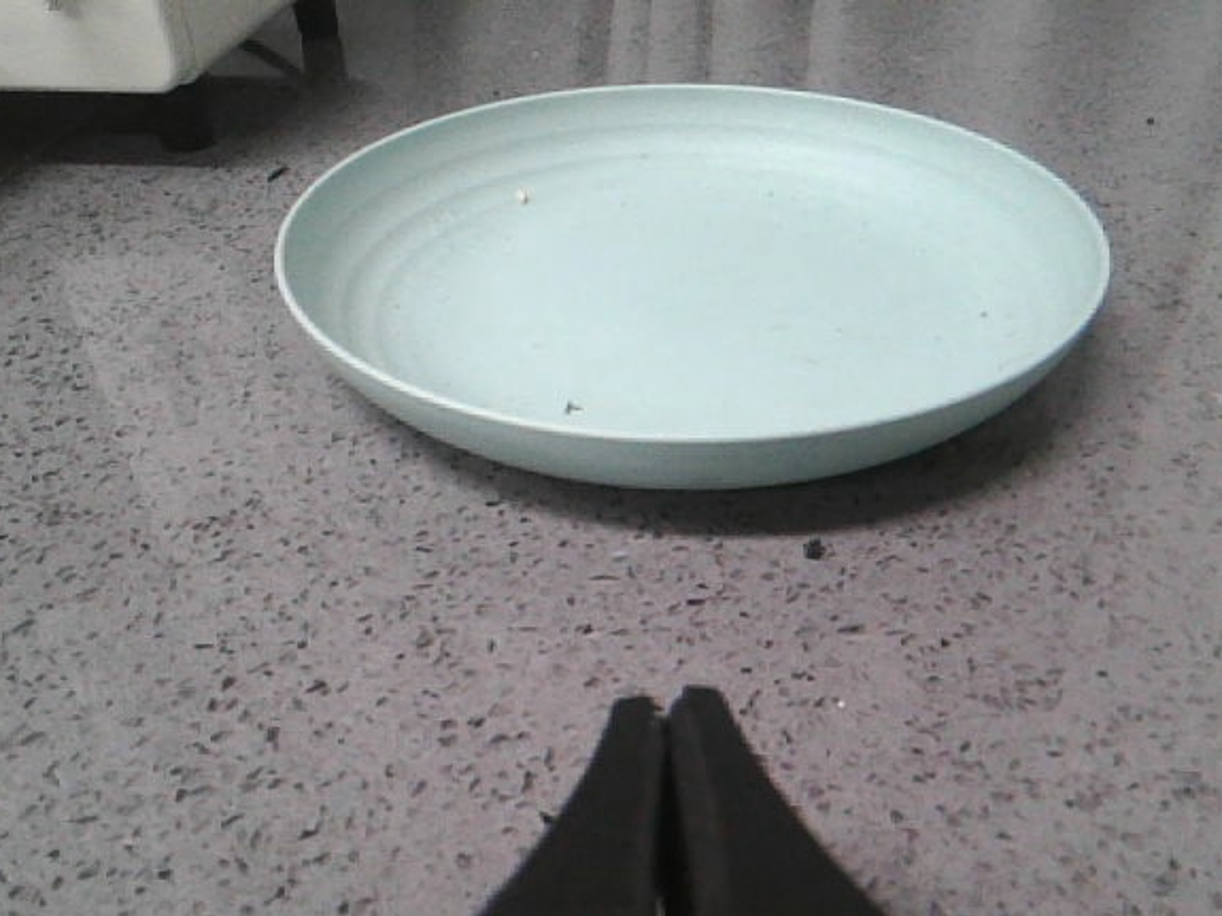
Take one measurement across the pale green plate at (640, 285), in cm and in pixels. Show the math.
True span ≈ 18.2 cm
Edges: (279, 286), (1104, 286)
Apparent span = 1104 - 279 = 825 px
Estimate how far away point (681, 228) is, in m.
0.31
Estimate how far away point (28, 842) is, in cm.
15.2
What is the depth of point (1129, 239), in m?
0.31
